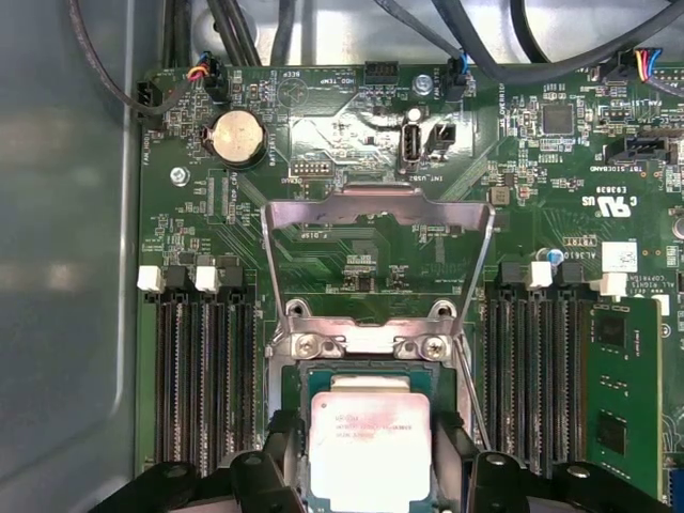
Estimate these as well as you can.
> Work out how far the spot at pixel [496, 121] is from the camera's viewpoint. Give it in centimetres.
It's 16.2 centimetres away.
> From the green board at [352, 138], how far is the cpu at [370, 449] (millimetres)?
The distance is about 116 millimetres.
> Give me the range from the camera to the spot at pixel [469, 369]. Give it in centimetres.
15.7 centimetres from the camera.
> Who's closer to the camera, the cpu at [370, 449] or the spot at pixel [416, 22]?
That's the spot at pixel [416, 22].
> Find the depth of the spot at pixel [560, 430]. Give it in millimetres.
154 millimetres, roughly.
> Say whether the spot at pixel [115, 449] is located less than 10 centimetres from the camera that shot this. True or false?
False.
